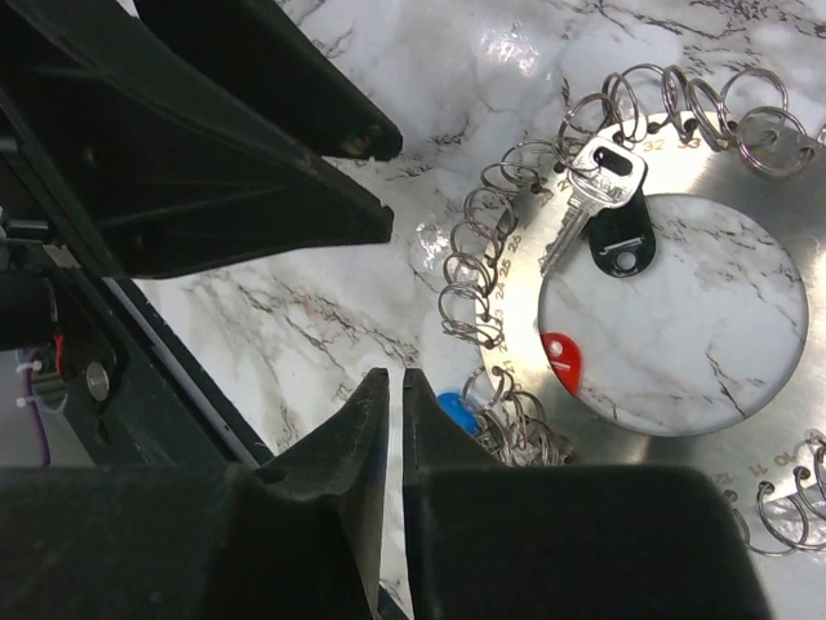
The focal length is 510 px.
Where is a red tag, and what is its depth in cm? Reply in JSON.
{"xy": [563, 354], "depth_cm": 20.2}
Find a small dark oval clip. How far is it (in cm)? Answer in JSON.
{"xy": [621, 233], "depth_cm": 18.1}
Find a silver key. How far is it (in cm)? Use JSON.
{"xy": [600, 187], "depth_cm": 18.7}
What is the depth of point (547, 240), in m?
0.20
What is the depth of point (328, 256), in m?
0.26
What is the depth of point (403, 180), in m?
0.23
